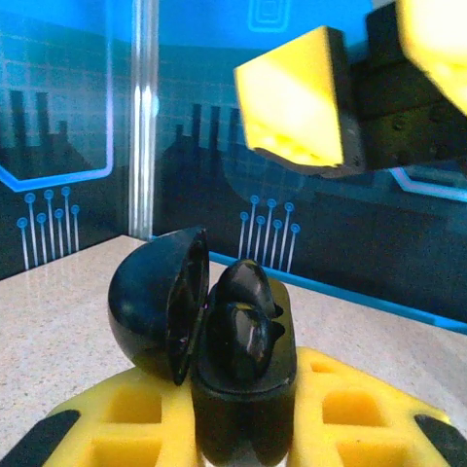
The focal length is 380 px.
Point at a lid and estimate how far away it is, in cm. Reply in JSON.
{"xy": [159, 286], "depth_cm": 6.7}
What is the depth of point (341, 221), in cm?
69.7
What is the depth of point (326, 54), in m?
0.152
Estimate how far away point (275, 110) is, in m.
0.131
